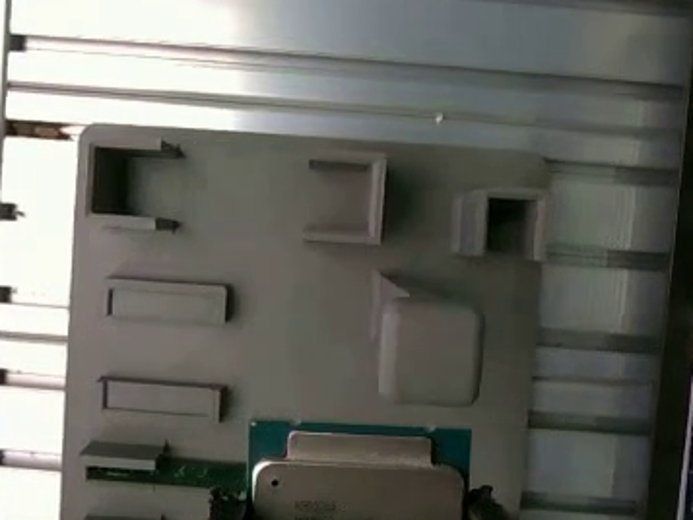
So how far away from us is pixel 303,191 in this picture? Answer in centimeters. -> 35.4
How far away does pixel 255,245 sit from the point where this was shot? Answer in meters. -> 0.354
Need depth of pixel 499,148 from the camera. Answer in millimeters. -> 363
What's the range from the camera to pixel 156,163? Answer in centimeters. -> 35.2
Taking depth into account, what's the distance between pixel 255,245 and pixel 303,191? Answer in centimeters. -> 3.4
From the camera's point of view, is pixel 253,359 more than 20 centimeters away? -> Yep
